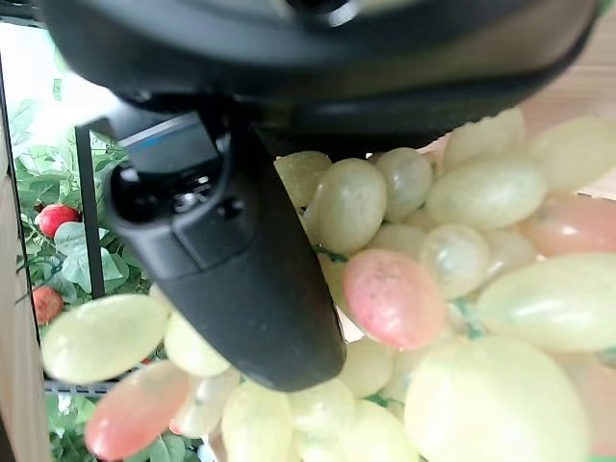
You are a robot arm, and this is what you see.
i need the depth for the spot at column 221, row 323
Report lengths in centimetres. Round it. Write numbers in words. Seven centimetres.
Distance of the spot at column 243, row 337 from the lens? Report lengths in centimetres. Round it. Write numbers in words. Seven centimetres.
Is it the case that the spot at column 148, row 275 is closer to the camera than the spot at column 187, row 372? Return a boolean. True
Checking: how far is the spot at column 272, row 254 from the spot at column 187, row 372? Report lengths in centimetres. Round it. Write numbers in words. Seven centimetres.
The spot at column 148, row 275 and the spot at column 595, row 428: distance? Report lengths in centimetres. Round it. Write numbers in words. Eleven centimetres.
